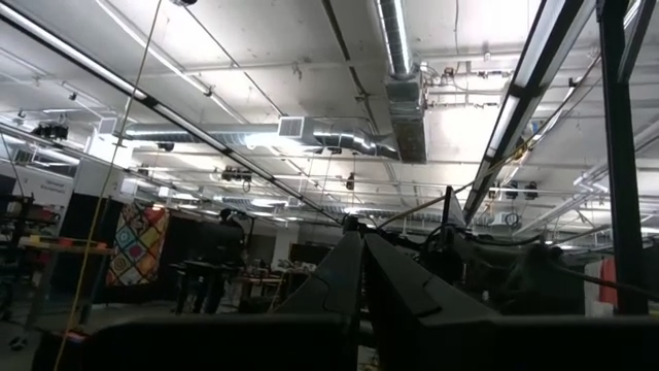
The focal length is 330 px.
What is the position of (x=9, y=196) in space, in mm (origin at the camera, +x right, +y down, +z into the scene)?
(-2639, 62, 2704)

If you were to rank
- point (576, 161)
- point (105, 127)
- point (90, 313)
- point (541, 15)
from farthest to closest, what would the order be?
point (105, 127) > point (576, 161) > point (90, 313) > point (541, 15)

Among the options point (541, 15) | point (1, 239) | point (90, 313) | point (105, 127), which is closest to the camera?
point (541, 15)

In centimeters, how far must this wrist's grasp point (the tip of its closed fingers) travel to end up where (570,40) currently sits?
203.7

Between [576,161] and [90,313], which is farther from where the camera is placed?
[576,161]

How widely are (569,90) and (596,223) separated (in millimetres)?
2847

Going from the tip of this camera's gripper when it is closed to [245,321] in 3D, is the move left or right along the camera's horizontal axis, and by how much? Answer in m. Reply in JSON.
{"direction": "left", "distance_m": 0.019}

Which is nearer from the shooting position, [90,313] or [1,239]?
[1,239]

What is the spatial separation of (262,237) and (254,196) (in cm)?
74.6

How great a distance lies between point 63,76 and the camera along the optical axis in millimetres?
4031

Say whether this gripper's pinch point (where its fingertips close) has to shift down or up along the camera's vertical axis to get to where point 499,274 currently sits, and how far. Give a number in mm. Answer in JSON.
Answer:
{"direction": "down", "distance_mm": 95}

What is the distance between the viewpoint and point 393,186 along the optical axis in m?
5.792

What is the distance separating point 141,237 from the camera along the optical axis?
5025 mm

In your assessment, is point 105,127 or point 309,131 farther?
point 105,127

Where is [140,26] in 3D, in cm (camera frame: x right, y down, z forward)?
(-180.8, -153.0, 311.2)

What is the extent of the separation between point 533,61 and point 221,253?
12.668 feet

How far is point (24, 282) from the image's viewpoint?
3501 mm

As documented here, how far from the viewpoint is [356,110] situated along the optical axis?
402.1 cm

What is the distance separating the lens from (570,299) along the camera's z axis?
35.5cm

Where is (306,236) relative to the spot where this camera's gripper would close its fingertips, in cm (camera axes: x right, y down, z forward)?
(-45.1, 78.6, 553.2)

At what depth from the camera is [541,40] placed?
1.657 metres

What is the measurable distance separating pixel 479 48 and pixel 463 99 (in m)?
0.644

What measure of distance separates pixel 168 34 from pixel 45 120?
3.495 metres

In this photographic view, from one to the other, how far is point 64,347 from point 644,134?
5329 millimetres

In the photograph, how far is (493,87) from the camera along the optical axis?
310.9 centimetres

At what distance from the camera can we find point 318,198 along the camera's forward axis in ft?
19.271

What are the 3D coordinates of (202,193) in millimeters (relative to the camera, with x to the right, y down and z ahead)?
(-2255, 78, 5774)
